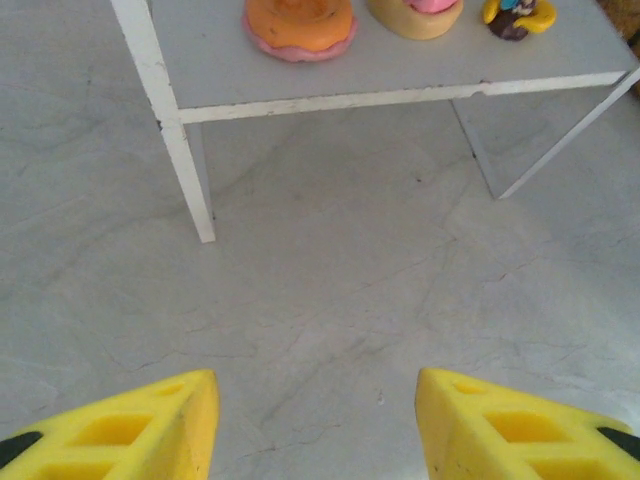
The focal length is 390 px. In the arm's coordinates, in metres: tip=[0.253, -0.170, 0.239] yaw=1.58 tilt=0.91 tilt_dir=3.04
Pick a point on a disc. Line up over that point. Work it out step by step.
Disc: pixel (298, 22)
Going straight down, the gripper lands at: (272, 417)
Gap right in the image: about -0.003 m
Gap up in the image: about 0.177 m
Image right, in the arm's axes = (cos(yaw), sin(yaw)) = (cos(1.58), sin(1.58)) = (-0.009, 1.000)
Image up, in the arm's axes = (-sin(yaw), cos(yaw)) = (-1.000, -0.009)
Move = gap right * image right + gap up * image up = -0.003 * (-0.009, 1.000) + 0.177 * (-1.000, -0.009) = (-0.177, -0.005) m
New position = tip + move = (0.253, -0.170) + (-0.177, -0.005) = (0.076, -0.175) m
Distance to move = sqrt((-0.177)^2 + (-0.005)^2) = 0.177 m
Already lined up (within 0.02 m)? 0.177 >= 0.02, so no
